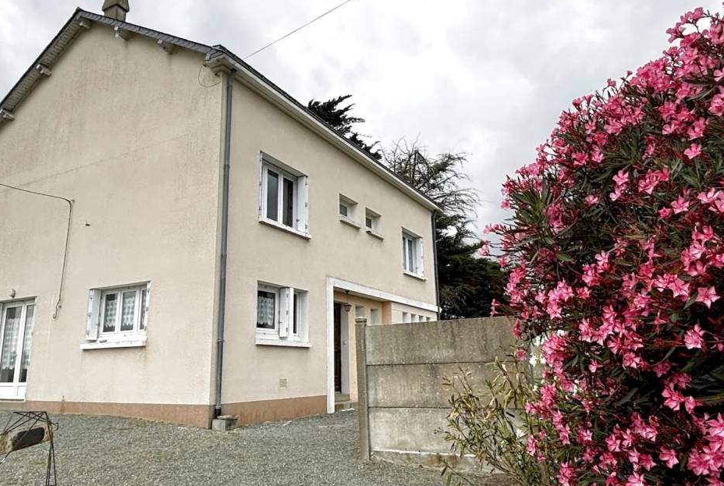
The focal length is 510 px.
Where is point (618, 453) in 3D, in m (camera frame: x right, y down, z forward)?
(1.01, 0.83, 2.04)

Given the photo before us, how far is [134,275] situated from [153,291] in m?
0.59

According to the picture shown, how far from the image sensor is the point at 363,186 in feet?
41.7

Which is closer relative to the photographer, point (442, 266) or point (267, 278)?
point (267, 278)

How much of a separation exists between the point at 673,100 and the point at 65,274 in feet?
33.2

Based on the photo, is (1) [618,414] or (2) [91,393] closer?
(1) [618,414]

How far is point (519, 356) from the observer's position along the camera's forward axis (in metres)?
3.18

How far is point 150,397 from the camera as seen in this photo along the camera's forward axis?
7.76 meters

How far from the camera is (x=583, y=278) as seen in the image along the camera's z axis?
83.8 inches

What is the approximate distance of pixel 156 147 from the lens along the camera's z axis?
904 cm

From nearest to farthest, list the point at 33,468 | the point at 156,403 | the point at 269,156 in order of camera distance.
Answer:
the point at 33,468, the point at 156,403, the point at 269,156

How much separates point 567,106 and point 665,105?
0.65 meters

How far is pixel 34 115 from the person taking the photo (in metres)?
11.4

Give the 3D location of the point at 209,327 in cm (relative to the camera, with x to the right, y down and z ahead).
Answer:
(-226, 125, 741)

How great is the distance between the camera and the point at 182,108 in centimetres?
889

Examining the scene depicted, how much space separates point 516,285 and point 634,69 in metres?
1.18

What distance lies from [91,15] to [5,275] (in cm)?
582

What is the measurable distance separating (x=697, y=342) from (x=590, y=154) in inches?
42.2

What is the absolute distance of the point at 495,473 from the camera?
13.8 feet

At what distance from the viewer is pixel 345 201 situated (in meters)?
12.1

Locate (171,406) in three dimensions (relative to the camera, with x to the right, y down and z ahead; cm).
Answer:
(-288, 246, 752)

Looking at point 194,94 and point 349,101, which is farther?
point 349,101

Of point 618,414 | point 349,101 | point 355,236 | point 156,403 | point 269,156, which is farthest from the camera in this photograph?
point 349,101
